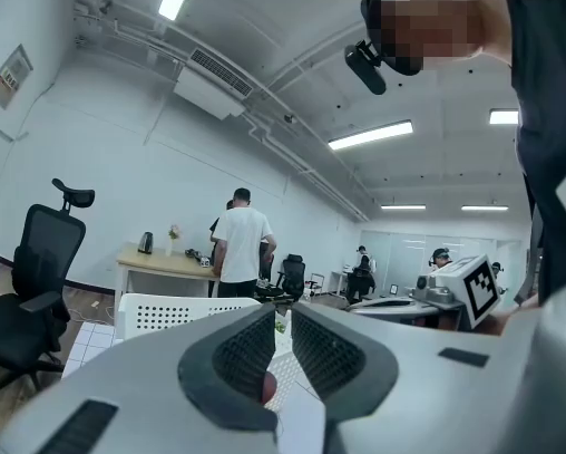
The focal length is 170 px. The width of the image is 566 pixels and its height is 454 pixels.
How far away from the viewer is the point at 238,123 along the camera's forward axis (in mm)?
2663

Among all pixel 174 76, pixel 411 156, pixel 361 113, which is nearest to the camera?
pixel 174 76

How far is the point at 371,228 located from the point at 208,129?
18.180 feet

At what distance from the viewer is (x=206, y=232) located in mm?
2456

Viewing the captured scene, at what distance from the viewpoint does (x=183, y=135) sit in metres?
2.06

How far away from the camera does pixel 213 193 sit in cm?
248.2

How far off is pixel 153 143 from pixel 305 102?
2.49 metres

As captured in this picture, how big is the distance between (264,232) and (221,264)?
53.1 centimetres

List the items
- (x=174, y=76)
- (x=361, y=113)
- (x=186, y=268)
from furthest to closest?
(x=361, y=113) → (x=174, y=76) → (x=186, y=268)

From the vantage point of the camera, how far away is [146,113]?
5.389 feet

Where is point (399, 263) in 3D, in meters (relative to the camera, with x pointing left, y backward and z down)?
(-3.549, -4.523, 1.154)

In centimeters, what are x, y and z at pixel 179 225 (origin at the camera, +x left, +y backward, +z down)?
(146.4, -218.0, -0.6)

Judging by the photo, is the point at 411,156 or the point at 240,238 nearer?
the point at 240,238

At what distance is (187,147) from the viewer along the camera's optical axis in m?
2.14

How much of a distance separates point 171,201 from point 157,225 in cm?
38.2

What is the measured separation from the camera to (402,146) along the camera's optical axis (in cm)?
289.1

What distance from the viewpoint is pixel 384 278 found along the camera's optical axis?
469.1cm

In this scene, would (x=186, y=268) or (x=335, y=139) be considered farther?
(x=335, y=139)

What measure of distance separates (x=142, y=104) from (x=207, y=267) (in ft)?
7.88

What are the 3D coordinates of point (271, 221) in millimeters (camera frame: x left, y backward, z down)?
(231, -3307, -108)

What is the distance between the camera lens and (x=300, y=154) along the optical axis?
3.37 m

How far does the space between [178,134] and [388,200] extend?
19.562 feet

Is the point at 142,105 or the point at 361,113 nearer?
the point at 142,105
